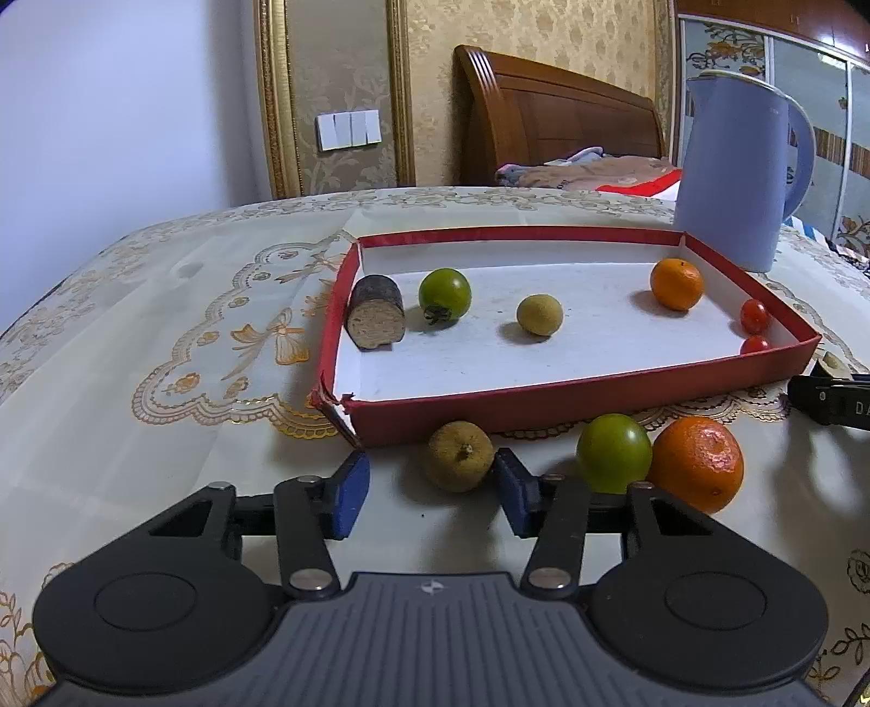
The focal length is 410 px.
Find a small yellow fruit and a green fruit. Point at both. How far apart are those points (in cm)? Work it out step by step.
Small yellow fruit: at (539, 312), depth ≈ 23.7 cm
Green fruit: at (445, 290), depth ≈ 24.8 cm
Offset across the image ≈ 5.8 cm
Depth offset = 24.8 − 23.7 = 1.1 cm
Straight-line distance = √(offset across the image² + depth offset²) = √(5.8² + 1.1²) = 5.9 cm
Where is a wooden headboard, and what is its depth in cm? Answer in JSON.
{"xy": [533, 113], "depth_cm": 118.9}
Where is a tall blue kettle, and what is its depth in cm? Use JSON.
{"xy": [735, 199], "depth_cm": 33.4}
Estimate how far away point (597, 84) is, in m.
1.445
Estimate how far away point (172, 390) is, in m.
0.217
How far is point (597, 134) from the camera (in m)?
1.488
